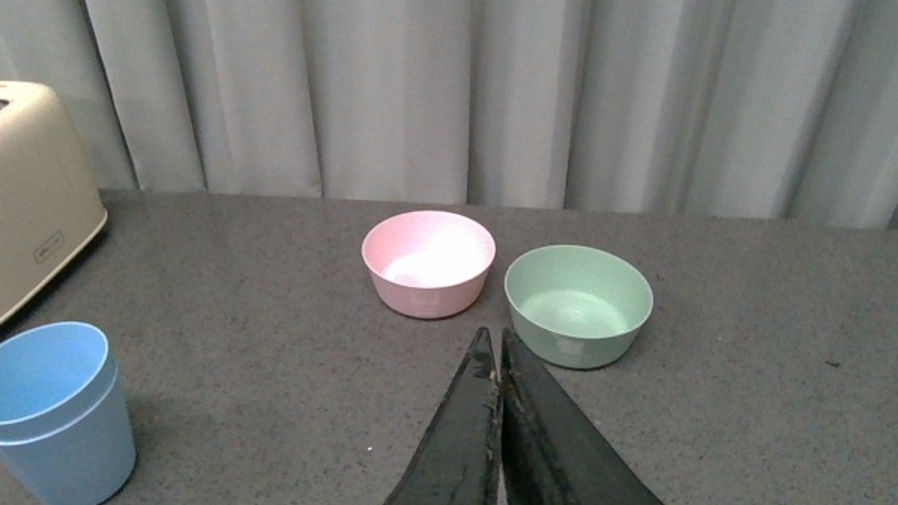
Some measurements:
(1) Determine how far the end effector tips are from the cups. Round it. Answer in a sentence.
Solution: Measured at the fingertips, my distance to the cups is 13 in.
